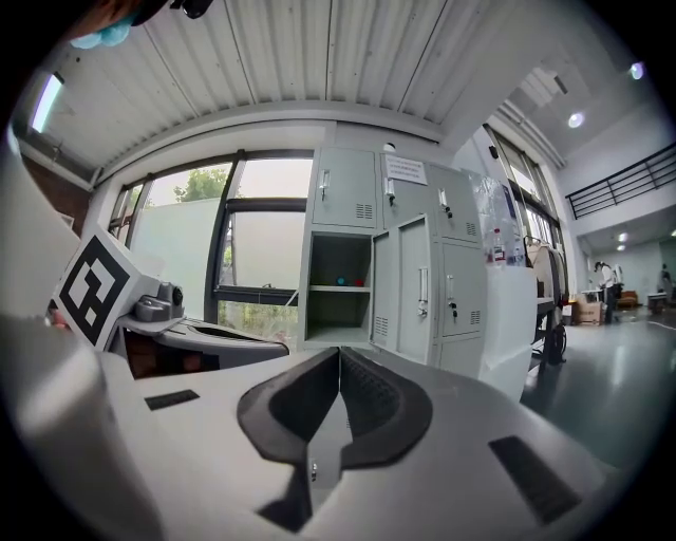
Find a door and give the pixel. If something is missing from the image, reply 'None'. -> x=413, y=284
